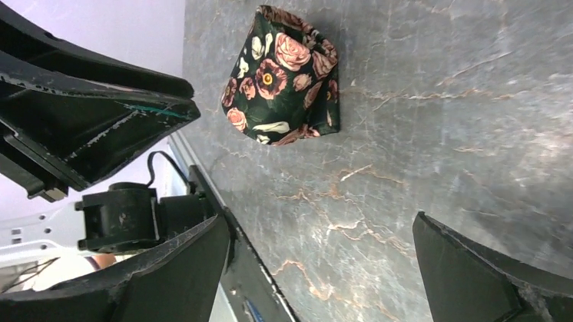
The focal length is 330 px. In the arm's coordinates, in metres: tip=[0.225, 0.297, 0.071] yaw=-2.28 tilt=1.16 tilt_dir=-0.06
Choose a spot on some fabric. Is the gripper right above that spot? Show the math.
Fabric: at (280, 92)
Going straight down, the gripper lands at: (412, 210)
Error right in the image ≈ -0.061 m
Error up in the image ≈ 0.070 m
Image right, in the arm's axes = (cos(yaw), sin(yaw)) = (cos(-2.28), sin(-2.28)) = (-0.651, -0.759)
Image up, in the arm's axes = (-sin(yaw), cos(yaw)) = (0.759, -0.651)
Move = error right · image right + error up · image up = -0.061 · (-0.651, -0.759) + 0.070 · (0.759, -0.651) = (0.093, 0.001) m
Goal = tip + move = (0.225, 0.297) + (0.093, 0.001) = (0.318, 0.298) m
Length of the move = √(0.093² + 0.001²) = 0.093 m
Lined up (within 0.02 m)? 0.093 ≥ 0.02, so no
